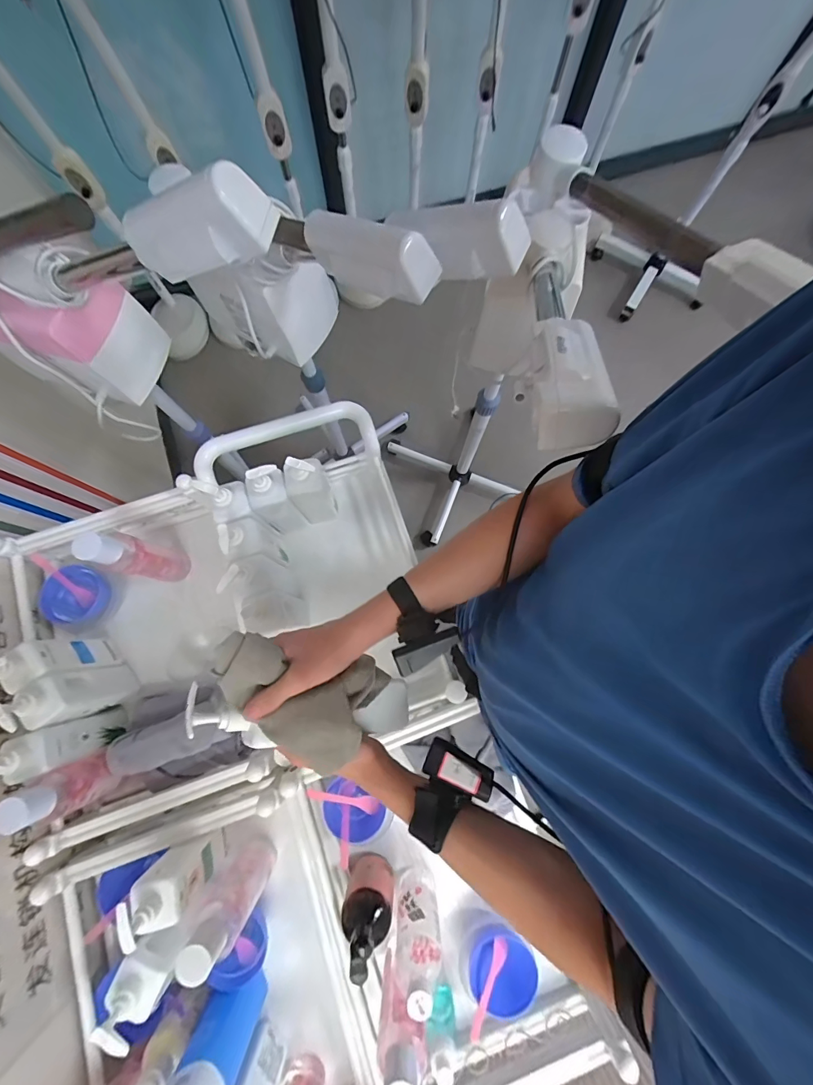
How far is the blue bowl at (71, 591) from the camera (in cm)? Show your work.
Opposite edges: (39, 594), (112, 594)
Real size ≈ 13.0 cm
Apparent size = 112 - 39 = 73 px
Focal length ≈ 410 px
Distance = focal length * real size / apparent size = 410 * 13.0 / 73 = 73.0 cm
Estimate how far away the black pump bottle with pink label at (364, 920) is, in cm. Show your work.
Opposite edges: (373, 853), (358, 986)
Real size ≈ 18.8 cm
Apparent size = sqrt((373 - 358)^2 + (986 - 853)^2) = 134 px
Distance = focal length * real size / apparent size = 410 * 18.8 / 134 = 57.5 cm
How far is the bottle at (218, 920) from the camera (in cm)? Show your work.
Opposite edges: (262, 836), (181, 985)
Real size ≈ 23.8 cm
Apparent size = sqrt((262 - 181)^2 + (985 - 836)^2) = 170 px
Distance = focal length * real size / apparent size = 410 * 23.8 / 170 = 57.4 cm
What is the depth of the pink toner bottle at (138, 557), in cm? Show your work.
Opposite edges: (71, 546), (191, 565)
Real size ≈ 20.3 cm
Apparent size = sqrt((191 - 71)^2 + (565 - 546)^2) = 121 px
Distance = focal length * real size / apparent size = 410 * 20.3 / 121 = 68.8 cm
